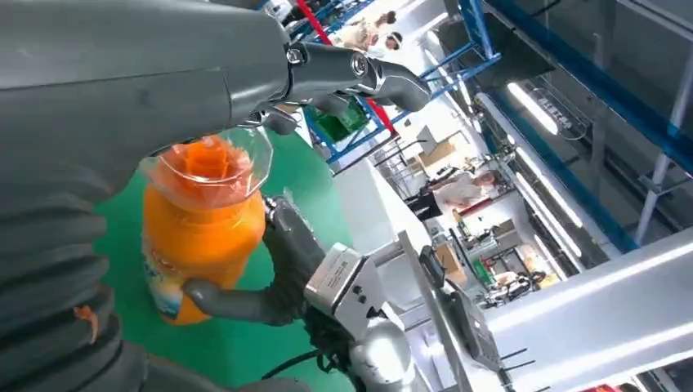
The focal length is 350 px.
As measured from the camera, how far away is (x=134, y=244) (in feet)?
1.218
